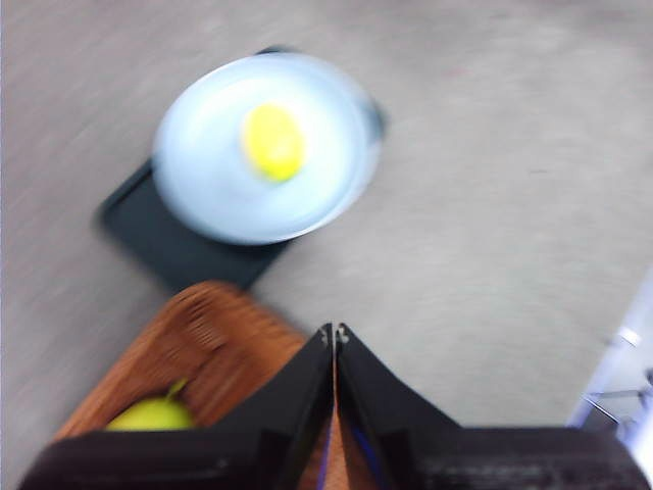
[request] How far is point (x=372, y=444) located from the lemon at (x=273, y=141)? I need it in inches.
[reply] ~14.2 inches
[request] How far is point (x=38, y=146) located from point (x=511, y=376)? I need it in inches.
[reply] ~20.3 inches
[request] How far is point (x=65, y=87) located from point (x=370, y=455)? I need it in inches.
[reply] ~22.4 inches
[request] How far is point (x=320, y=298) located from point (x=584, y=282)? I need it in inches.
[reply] ~9.1 inches
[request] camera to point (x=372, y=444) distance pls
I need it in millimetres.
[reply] ~77 millimetres
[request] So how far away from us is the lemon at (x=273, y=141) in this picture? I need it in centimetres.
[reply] ~41.0 centimetres
